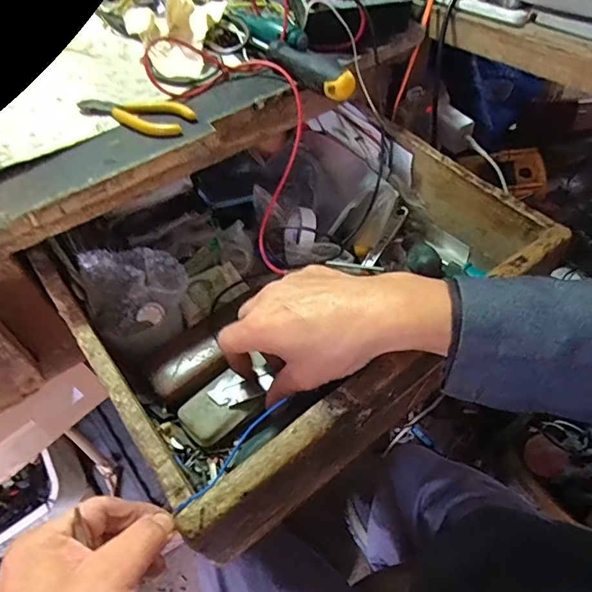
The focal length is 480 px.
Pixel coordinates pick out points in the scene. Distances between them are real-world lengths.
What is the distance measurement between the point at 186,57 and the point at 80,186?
0.18 meters

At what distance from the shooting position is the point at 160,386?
428 mm

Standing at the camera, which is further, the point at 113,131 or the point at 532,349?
the point at 113,131

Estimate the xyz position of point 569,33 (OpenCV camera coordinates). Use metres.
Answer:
(0.257, -0.247, 0.452)

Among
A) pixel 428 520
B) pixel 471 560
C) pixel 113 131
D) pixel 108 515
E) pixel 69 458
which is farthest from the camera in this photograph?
pixel 69 458

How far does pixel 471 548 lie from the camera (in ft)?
1.54

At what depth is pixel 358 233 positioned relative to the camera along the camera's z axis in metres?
0.52

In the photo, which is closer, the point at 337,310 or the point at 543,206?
the point at 337,310

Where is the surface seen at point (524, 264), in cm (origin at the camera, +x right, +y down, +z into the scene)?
(19.4, -2.7, 40.7)

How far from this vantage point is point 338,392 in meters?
0.34

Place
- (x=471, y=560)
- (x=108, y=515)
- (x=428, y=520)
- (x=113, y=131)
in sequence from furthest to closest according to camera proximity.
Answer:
1. (x=428, y=520)
2. (x=471, y=560)
3. (x=113, y=131)
4. (x=108, y=515)

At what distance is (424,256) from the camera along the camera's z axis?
443 mm

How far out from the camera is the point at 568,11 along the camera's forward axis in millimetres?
448

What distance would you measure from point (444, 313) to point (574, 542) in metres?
0.31

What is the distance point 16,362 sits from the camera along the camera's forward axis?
17.46 inches

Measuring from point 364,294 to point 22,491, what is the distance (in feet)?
2.22

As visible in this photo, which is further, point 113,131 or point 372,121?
point 372,121

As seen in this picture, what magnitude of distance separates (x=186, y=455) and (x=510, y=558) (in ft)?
1.03

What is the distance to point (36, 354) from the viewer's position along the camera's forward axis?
1.630 feet

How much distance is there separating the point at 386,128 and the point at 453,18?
0.427 feet

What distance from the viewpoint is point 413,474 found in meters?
0.57

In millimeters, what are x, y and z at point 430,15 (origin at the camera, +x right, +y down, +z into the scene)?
(147, -307, 526)

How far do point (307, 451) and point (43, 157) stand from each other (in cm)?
30.7
